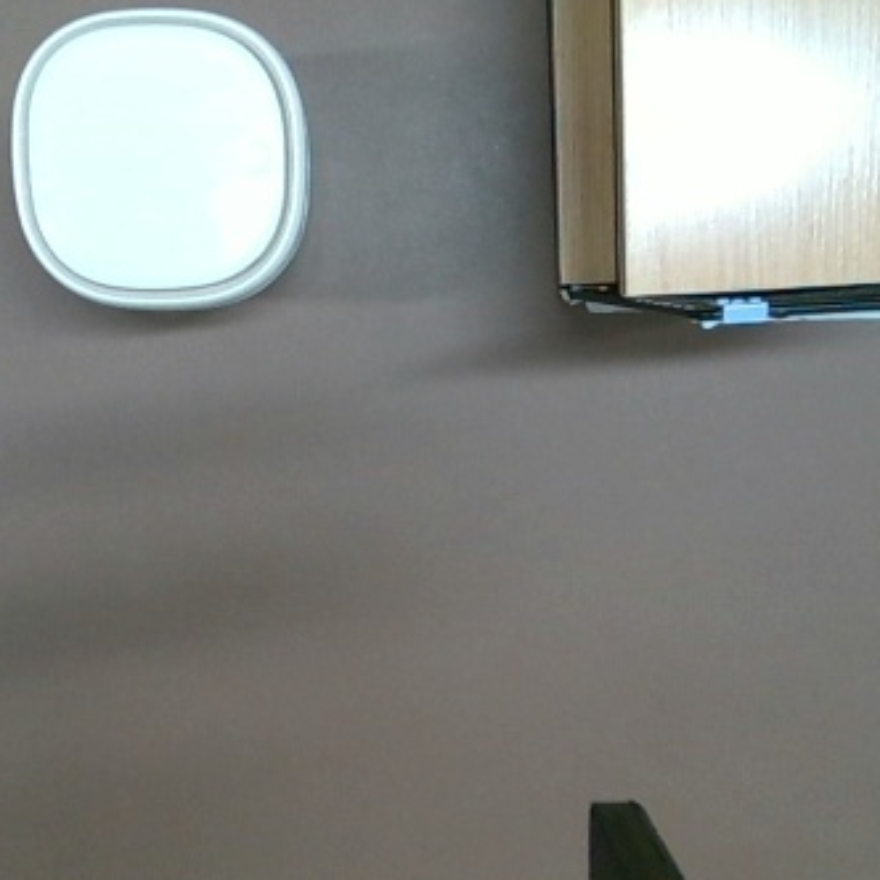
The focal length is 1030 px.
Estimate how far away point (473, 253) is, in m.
0.597
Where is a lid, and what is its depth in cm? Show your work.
Position in the image: (157, 117)
Edge pixels: (160, 11), (160, 308)
Apparent size = 308 - 11 = 297 px
Physical size ≈ 13.0 cm
Distance = focal length × physical size / apparent size = 1030 × 13.0 / 297 = 45.1 cm
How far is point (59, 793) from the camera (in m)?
0.658
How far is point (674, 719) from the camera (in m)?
0.647
